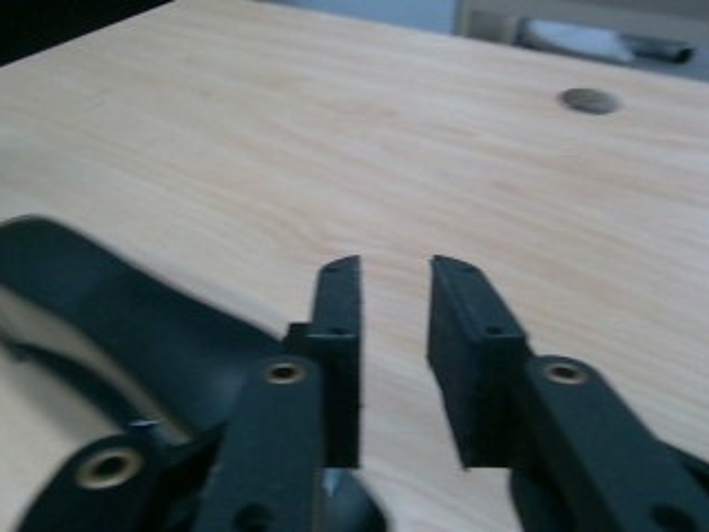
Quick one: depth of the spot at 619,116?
15.4 in
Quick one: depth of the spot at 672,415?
8.2 in
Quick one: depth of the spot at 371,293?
10.4 in
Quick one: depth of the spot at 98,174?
14.1 in
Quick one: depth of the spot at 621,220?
11.8 in
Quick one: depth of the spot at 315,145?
14.8 in
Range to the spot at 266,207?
12.7 in
